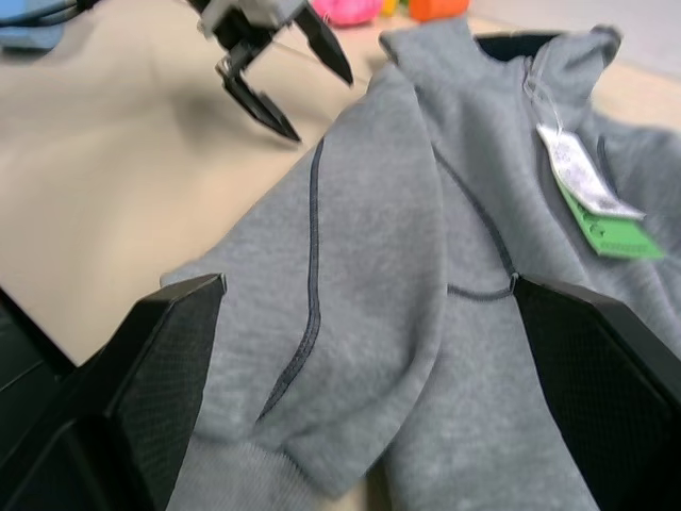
1. closer one? the hem at [352, 425] / the spot at [568, 431]
spot at [568, 431]
2. Figure out the depth difference between the spot at [443, 157] and the closer spot at [458, 430]
In centimeters, please.
14.6
3. I'd like the distance from the camera to the spot at [661, 221]. In centimeters, please.
28.6
4. How far back from the lens is the spot at [621, 489]? In centimeters, please.
6.4
